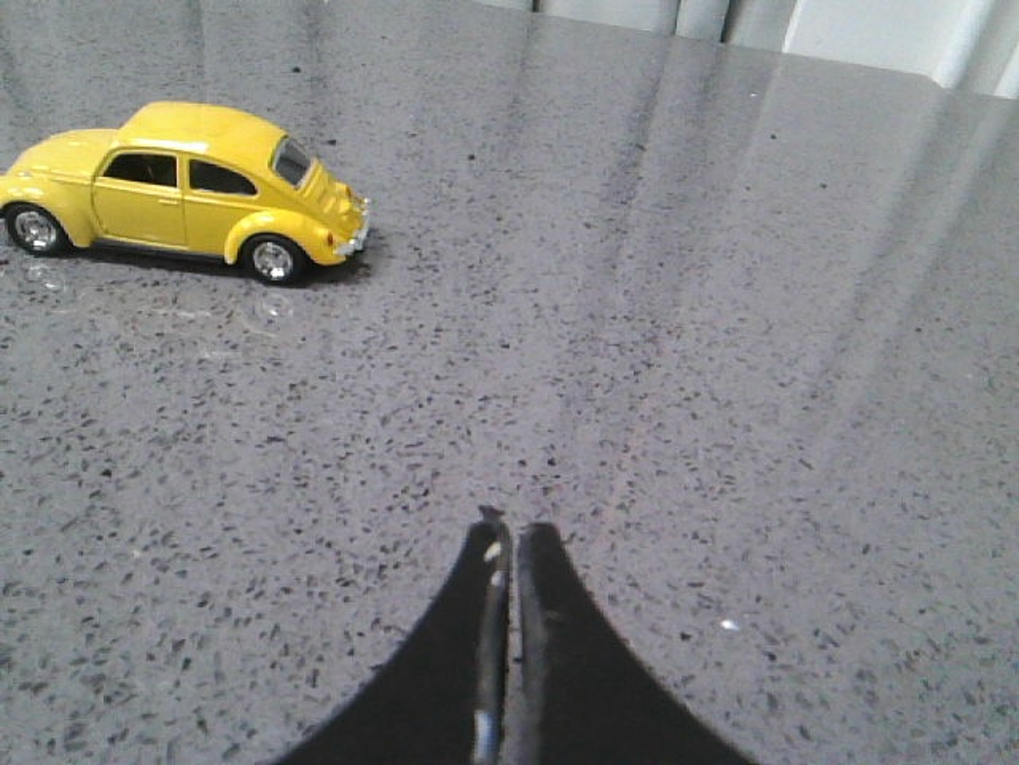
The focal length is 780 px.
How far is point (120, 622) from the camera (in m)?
0.147
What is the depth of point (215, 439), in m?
0.188
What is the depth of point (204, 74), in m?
0.379
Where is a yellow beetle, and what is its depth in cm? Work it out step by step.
Pixel: (180, 187)
Endpoints: (178, 252), (197, 103)
Apparent size = sqrt((197 - 178)^2 + (252 - 103)^2) = 150 px
Physical size: about 4.6 cm
Distance from the camera = focal length * physical size / apparent size = 780 * 4.6 / 150 = 23.9 cm
